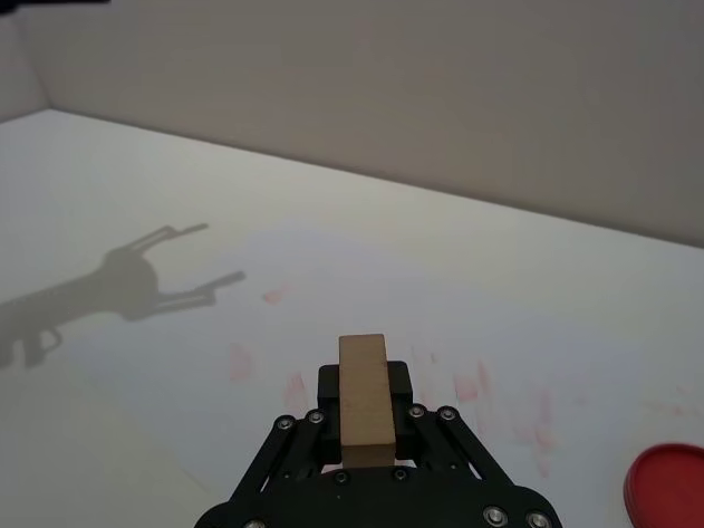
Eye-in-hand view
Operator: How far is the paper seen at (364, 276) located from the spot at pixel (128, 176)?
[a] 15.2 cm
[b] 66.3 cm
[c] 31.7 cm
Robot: [c]
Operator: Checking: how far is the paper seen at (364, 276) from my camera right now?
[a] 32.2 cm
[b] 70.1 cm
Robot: [a]
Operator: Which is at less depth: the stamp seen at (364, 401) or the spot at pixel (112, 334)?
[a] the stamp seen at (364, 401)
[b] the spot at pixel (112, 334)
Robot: [a]
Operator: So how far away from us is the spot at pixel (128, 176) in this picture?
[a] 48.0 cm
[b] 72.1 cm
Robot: [a]
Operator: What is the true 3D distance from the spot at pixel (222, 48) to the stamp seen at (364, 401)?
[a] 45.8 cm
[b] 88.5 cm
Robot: [a]
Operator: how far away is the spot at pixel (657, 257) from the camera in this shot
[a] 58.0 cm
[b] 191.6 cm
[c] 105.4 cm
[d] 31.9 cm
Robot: [d]
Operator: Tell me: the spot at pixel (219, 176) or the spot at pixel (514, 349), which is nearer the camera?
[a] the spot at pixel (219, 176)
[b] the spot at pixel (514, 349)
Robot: [b]
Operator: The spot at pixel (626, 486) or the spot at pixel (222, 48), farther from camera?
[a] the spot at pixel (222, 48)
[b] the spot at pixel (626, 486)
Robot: [a]
